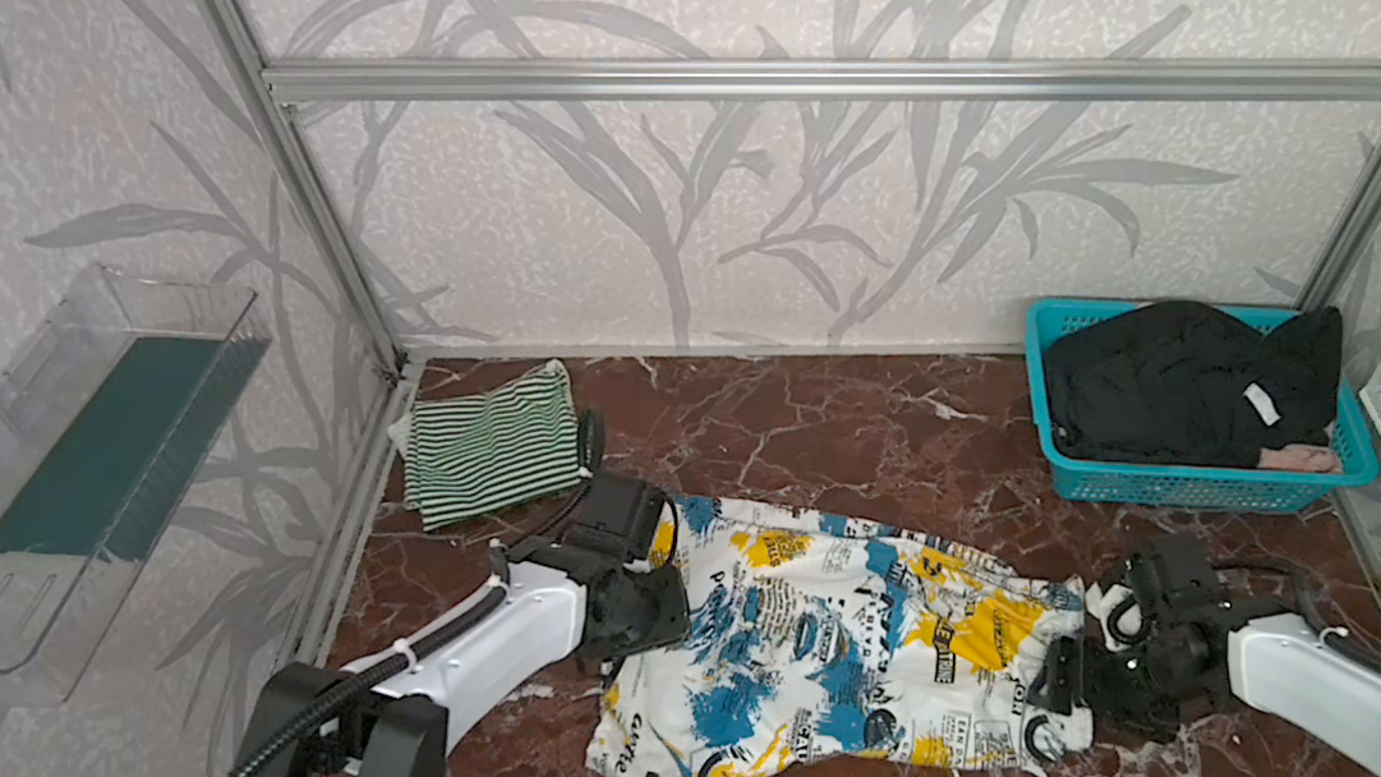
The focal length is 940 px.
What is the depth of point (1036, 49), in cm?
97.0
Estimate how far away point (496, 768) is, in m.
0.892
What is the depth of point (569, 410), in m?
1.160
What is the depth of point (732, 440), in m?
1.154
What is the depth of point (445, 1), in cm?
92.5
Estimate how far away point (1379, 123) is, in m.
1.032
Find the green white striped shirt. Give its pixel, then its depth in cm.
(470, 454), 110.3 cm
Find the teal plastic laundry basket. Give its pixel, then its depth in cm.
(1297, 478), 103.0 cm
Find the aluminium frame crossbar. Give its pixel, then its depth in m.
(288, 79), 0.957 m
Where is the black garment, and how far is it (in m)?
(1186, 385), 1.066 m
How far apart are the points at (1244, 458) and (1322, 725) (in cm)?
51.1
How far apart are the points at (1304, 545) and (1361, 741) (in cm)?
57.4
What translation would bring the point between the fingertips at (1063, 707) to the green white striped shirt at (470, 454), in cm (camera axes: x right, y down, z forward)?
-64.1, -24.1, 19.3
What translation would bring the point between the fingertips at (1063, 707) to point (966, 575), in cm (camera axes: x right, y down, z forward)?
-8.2, -11.7, 6.7
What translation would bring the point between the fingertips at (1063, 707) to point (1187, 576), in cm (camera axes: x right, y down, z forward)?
5.4, -15.0, -16.0
